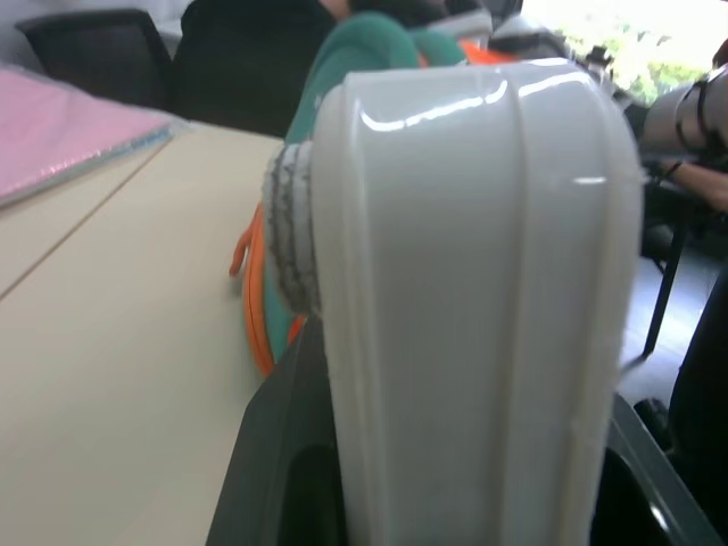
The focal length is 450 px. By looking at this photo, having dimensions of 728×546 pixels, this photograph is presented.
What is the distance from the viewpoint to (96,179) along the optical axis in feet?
1.481

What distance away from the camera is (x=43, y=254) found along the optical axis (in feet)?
1.178

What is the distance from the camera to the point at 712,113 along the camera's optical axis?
14.16 inches

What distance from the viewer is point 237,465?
5.9 cm

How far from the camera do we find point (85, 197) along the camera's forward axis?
42.6 cm

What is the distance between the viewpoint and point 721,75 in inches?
14.14

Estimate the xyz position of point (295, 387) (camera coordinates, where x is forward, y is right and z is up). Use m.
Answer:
(0.065, -0.010, -0.016)

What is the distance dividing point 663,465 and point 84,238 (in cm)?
43.4

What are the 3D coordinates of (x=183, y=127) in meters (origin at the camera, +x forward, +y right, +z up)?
(0.581, -0.235, 0.192)

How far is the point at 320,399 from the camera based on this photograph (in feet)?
0.209

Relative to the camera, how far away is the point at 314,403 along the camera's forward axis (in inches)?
2.49

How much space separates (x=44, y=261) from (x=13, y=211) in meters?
0.080
